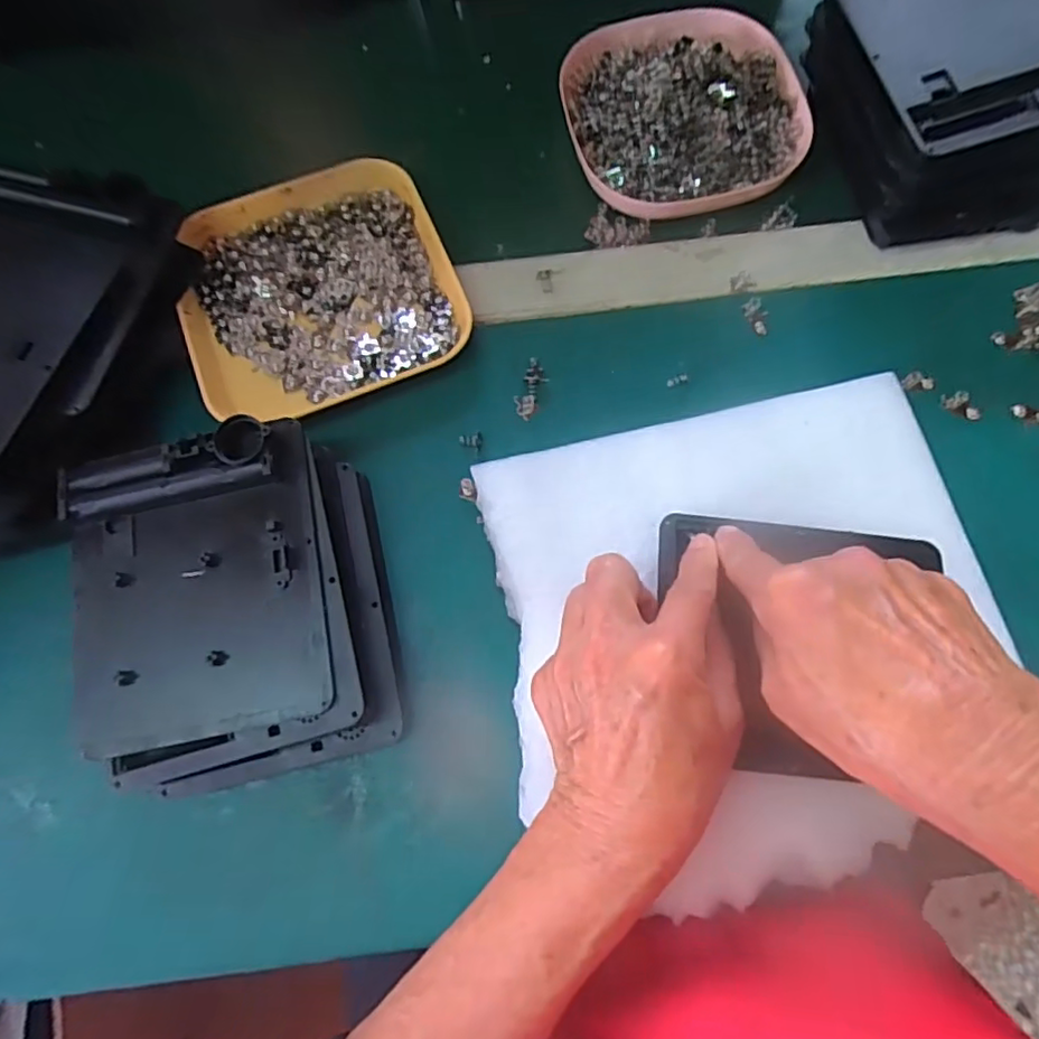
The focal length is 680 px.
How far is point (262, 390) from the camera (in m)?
0.371
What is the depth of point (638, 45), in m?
0.391
